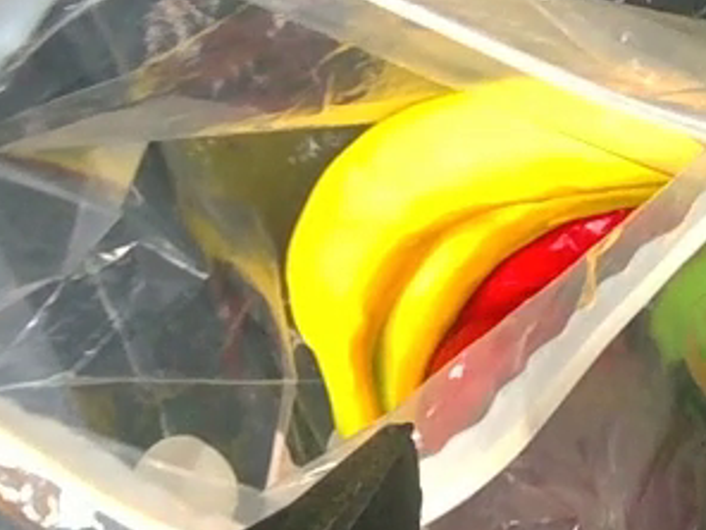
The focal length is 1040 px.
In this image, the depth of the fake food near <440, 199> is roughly eleven inches.
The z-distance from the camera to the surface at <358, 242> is eleven inches.
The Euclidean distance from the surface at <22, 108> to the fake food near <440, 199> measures five inches.
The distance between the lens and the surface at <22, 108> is seven inches.
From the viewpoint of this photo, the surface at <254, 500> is nine inches away.
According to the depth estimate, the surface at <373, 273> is eleven inches from the camera.
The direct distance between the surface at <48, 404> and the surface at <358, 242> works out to four inches.
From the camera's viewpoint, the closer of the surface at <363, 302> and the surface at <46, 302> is the surface at <46, 302>.
